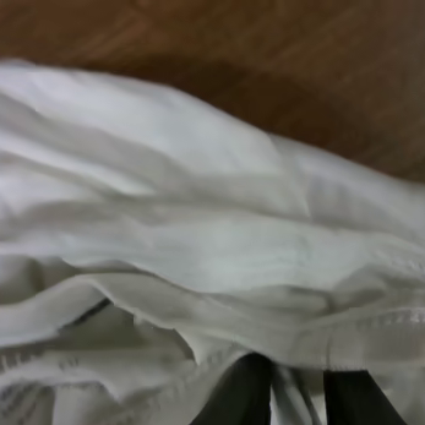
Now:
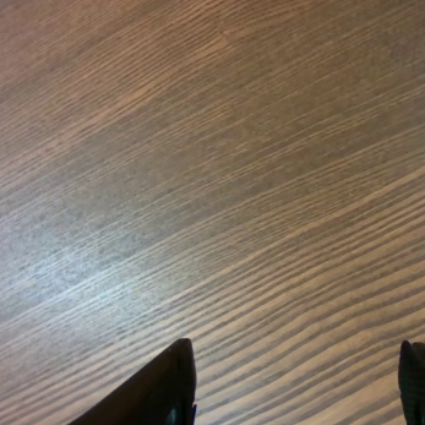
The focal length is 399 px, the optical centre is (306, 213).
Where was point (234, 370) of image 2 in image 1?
out of view
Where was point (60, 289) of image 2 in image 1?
out of view
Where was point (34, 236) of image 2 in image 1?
out of view
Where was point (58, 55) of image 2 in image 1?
out of view
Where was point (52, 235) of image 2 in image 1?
out of view
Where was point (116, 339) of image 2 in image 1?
out of view
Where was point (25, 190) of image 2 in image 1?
out of view
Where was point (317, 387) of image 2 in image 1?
out of view
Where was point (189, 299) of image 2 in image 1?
out of view
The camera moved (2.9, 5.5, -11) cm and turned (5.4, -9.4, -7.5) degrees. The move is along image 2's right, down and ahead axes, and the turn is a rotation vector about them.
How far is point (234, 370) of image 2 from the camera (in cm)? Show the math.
In image 1: out of view, so can't triangulate
Depth by eye ≈ 24.9 cm
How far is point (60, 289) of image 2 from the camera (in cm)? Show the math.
In image 1: out of view, so can't triangulate
Depth by eye ≈ 26.1 cm
